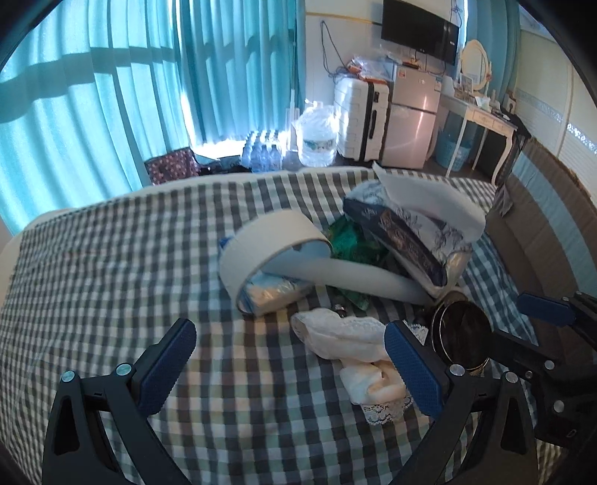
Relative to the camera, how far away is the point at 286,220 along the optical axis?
0.15 meters

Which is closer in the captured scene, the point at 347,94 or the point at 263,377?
the point at 263,377

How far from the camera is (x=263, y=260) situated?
13.1cm

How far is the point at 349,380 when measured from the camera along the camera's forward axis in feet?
0.40

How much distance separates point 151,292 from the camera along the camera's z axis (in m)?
0.19

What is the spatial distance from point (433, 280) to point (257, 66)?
185.3cm

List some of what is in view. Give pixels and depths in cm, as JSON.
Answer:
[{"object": "crumpled cloth", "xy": [348, 341], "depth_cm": 12.8}]

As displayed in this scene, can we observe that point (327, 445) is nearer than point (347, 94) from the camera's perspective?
Yes

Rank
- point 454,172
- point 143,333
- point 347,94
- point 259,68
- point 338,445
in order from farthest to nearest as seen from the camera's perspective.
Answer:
point 454,172, point 259,68, point 347,94, point 143,333, point 338,445

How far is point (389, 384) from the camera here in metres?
0.11

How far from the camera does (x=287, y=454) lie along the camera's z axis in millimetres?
111

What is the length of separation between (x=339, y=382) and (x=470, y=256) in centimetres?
15.7

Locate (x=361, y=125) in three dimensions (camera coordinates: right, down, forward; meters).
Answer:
(0.462, -0.847, 1.260)

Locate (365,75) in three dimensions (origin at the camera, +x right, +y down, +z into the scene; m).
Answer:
(0.466, -1.117, 1.032)

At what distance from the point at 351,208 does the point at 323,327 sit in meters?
0.10

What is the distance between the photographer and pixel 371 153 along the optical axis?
142.2cm

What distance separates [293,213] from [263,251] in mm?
38

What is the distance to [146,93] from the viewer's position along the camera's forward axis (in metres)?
0.90
